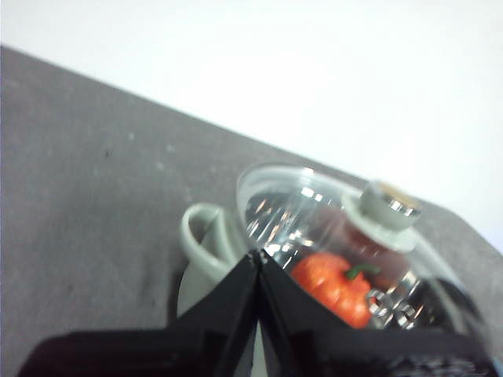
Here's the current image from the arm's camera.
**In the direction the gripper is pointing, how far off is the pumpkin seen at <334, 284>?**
14.9 cm or so.

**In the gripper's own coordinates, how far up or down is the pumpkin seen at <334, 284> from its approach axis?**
You'd move 11.6 cm down.

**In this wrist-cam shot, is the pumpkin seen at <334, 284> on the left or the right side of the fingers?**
Easy: right.

